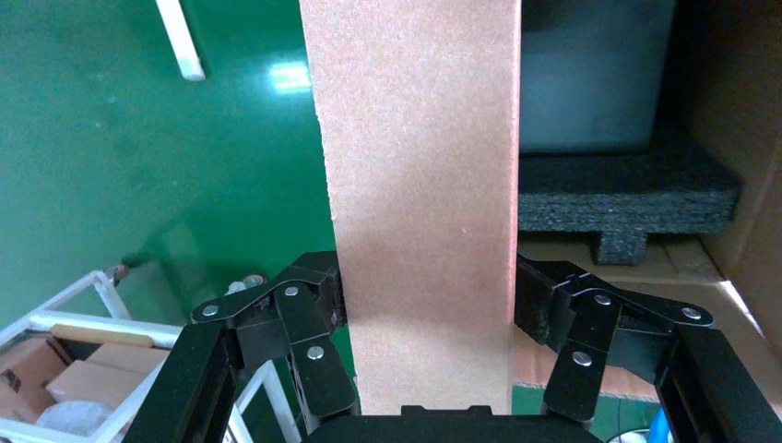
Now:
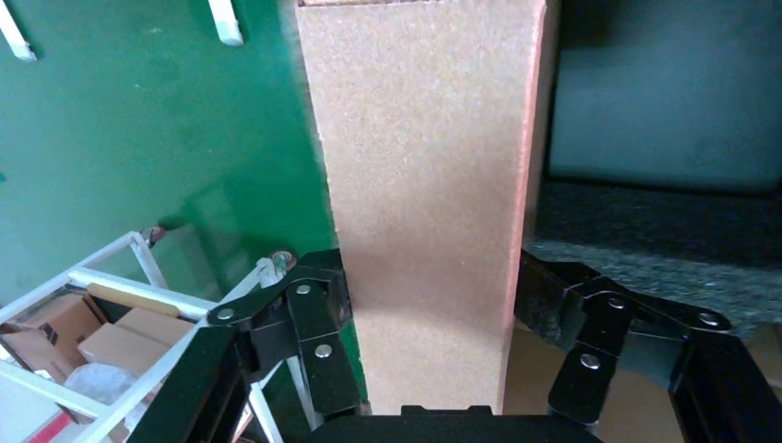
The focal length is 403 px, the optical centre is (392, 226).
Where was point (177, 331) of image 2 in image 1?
[153, 360]
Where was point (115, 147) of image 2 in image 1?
[75, 187]
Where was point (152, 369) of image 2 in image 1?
[130, 397]
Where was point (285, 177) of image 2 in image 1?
[251, 201]
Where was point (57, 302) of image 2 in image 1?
[18, 347]
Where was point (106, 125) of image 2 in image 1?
[65, 166]
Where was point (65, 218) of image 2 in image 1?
[15, 267]
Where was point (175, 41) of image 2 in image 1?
[138, 81]
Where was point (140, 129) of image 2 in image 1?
[102, 167]
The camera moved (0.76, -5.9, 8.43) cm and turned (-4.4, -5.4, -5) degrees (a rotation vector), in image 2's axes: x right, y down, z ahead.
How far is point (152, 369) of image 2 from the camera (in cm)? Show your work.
In image 1: (130, 397)
Lens distortion: small
Corrected for the turn = (130, 397) rotated by (4.4, 5.4, 5) degrees = (176, 334)
Disparity in y = 334 - 369 = -35 px
Pixels from centre = 334 - 226 = 108 px
Depth = (focal length * move down - pixels from centre * move ahead) / disparity = (403 * (-5.9) - 108 * 8.43) / (-35) = (-2377.7 - 910.44) / (-35) = -3288.14 / (-35) = 93.9 cm
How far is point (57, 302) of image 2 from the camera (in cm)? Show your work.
In image 1: (18, 347)
Lens distortion: small
Corrected for the turn = (18, 347) rotated by (4.4, 5.4, 5) degrees = (82, 278)
Disparity in x = 82 - 57 = 25 px
Pixels from centre = 82 - 392 = -310 px
Depth = (focal length * move right - pixels from centre * move ahead) / disparity = (403 * 0.76 - (-310) * 8.43) / 25 = (306.28 - (-2613.3)) / 25 = 2919.58 / 25 = 116.8 cm
